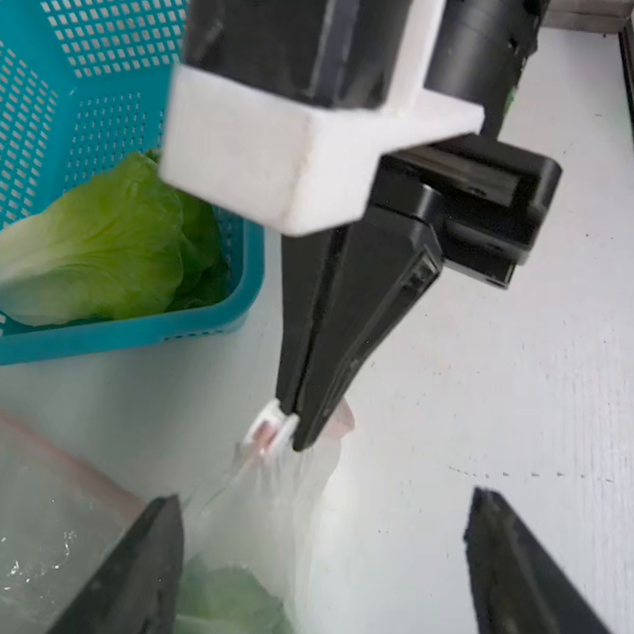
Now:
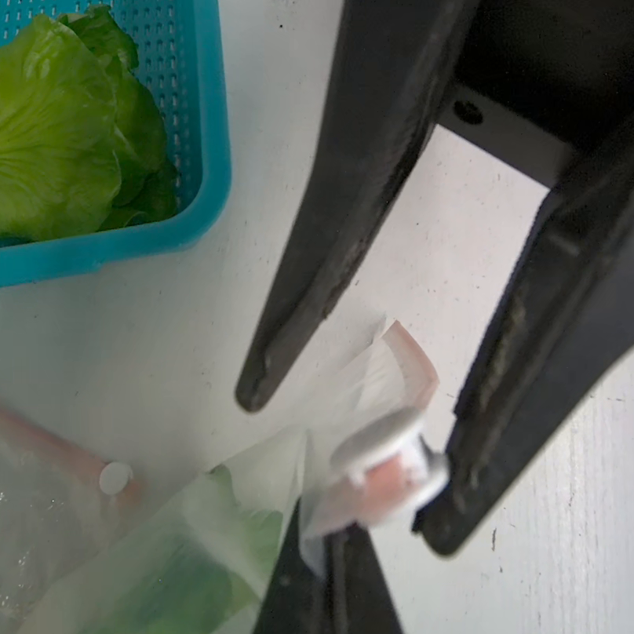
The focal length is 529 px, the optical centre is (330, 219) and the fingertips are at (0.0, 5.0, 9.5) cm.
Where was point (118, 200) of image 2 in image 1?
[180, 289]
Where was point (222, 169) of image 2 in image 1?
[257, 267]
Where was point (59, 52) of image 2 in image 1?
[144, 177]
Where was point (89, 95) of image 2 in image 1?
[163, 210]
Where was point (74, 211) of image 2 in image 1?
[146, 297]
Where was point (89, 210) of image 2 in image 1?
[157, 297]
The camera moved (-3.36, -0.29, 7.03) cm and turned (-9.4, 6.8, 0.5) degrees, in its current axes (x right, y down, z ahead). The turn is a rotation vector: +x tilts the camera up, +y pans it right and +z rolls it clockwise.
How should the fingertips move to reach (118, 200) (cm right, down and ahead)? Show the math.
Same point in image 1: (180, 289)
Lens distortion: small
With the camera's turn undone = (180, 289) rotated by (9.4, -6.8, -0.5) degrees = (111, 204)
Parallax in x = 111 − 118 = -7 px, too small to triangulate
Estimated depth ≈ 31.7 cm
Right of the camera = (x − centre x) × depth / focal length = (118 − 330) × 31.7 / 529 = -12.7 cm
Down from the camera = (y − centre y) × depth / focal length = (200 − 219) × 31.7 / 529 = -1.1 cm
Offset = (right, down, depth) − fingertips = (-12.7, -1.1, 31.7) − (0.0, 5.0, 9.5) = (-12.7, -6.1, 22.2) cm
Between the fingers? no
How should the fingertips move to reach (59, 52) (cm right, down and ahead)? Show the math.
Same point in image 1: (144, 177)
Lens distortion: small, but non-square pixels can throw off triangulation
Estimated depth ≈ 27.8 cm
Right of the camera ≈ -14.3 cm
Down from the camera ≈ -8.3 cm
Offset = (right, down, depth) − fingertips = (-14.3, -8.3, 27.8) − (0.0, 5.0, 9.5) = (-14.3, -13.3, 18.3) cm
Between the fingers? no
